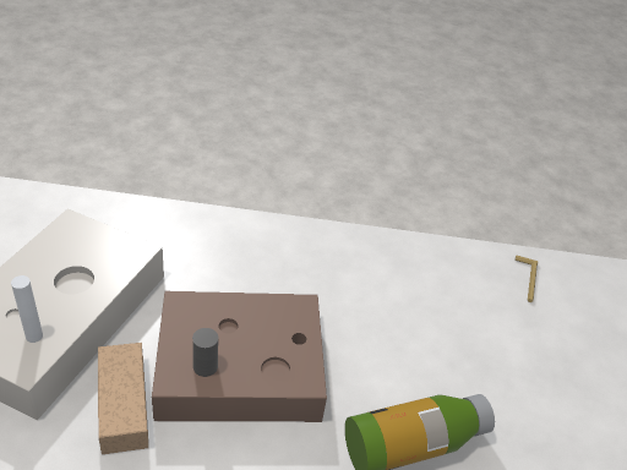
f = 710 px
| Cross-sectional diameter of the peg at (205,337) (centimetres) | 1.9 cm |
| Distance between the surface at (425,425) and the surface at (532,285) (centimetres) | 23.3 cm |
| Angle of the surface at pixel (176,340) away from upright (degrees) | 90° |
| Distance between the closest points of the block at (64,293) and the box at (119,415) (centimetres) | 1.0 cm |
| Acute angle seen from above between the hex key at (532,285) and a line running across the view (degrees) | 73° |
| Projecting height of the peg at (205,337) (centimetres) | 3.5 cm |
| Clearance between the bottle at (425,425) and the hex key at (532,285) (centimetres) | 15.2 cm |
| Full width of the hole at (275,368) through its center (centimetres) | 2.3 cm |
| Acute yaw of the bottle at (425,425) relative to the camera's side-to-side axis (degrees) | 19° |
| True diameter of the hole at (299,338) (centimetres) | 1.2 cm |
